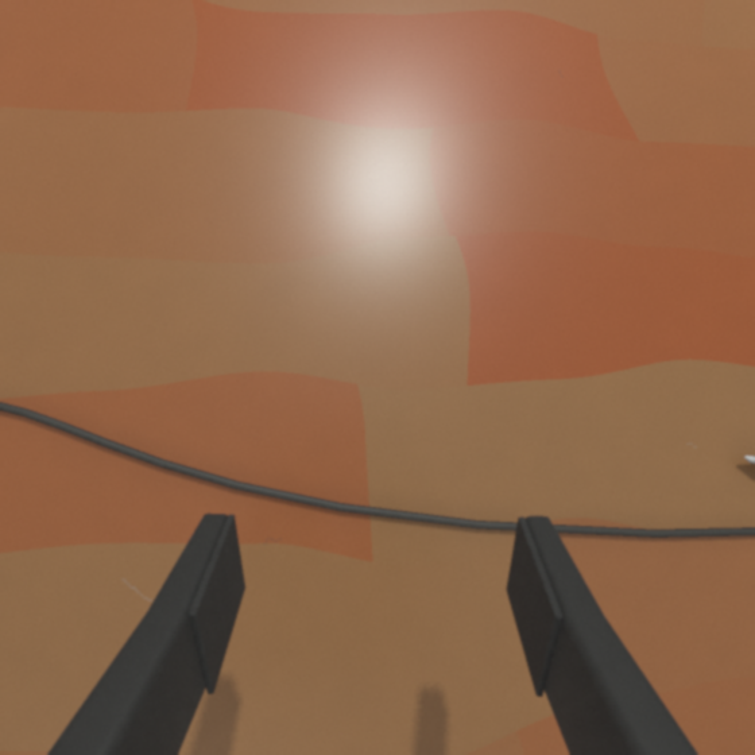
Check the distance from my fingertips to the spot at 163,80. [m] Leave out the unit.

0.203

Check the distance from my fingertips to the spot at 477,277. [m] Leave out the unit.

0.125

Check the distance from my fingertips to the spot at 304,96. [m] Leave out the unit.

0.186

